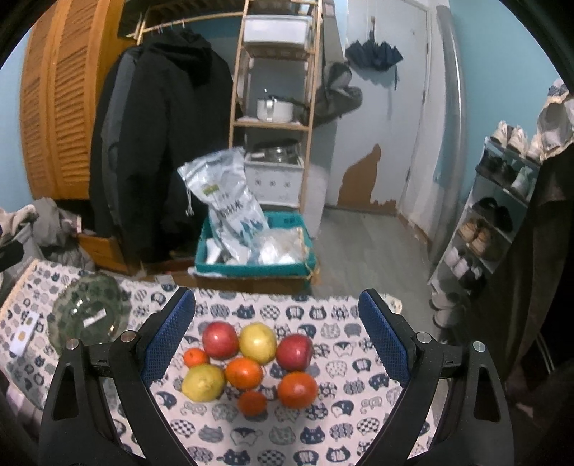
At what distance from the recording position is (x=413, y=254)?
4.335 ft

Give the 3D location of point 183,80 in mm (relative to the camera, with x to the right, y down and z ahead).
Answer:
(-308, -498, 557)

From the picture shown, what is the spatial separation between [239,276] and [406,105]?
168.6 centimetres

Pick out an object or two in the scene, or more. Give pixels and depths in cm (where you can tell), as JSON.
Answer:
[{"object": "lemon", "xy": [203, 382], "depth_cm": 26.6}, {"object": "shoe rack", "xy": [492, 229]}, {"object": "cat-print tablecloth", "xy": [323, 423]}, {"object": "plate", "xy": [86, 315]}, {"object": "wooden shelf", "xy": [272, 125], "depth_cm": 74.1}, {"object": "yellow apple", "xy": [257, 342], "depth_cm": 34.5}]

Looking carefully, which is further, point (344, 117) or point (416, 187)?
point (416, 187)

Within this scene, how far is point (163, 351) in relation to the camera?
0.242 ft

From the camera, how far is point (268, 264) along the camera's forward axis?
2.007 feet

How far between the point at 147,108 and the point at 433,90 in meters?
1.842

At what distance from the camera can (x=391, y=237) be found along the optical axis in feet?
4.863

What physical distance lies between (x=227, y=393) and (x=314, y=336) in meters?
0.211

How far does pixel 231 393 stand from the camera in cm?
30.5

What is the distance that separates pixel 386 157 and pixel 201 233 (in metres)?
1.510

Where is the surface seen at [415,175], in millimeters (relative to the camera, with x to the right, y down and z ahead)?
(1136, -467, 1519)

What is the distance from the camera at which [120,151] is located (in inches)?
20.49

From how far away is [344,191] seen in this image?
67.03 inches

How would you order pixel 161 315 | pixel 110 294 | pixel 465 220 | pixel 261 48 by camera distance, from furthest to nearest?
pixel 465 220 > pixel 261 48 > pixel 110 294 > pixel 161 315

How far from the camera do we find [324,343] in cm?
40.6

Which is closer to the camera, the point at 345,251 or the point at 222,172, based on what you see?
the point at 222,172
